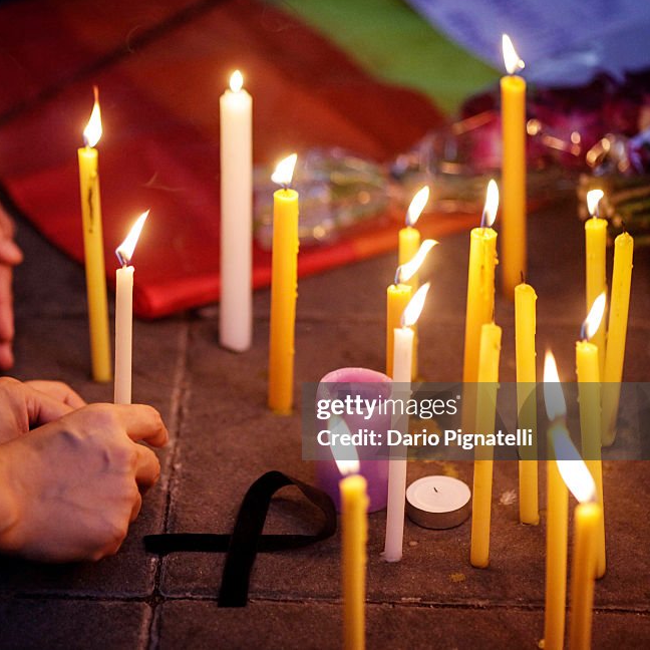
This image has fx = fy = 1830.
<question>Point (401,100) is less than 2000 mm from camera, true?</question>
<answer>yes</answer>
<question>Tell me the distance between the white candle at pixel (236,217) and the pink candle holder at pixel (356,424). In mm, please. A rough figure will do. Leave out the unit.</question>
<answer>207</answer>
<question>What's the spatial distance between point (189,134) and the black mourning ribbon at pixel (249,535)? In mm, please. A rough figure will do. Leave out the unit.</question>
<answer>549</answer>
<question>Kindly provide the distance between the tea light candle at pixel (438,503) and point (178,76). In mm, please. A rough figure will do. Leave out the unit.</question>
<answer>667</answer>
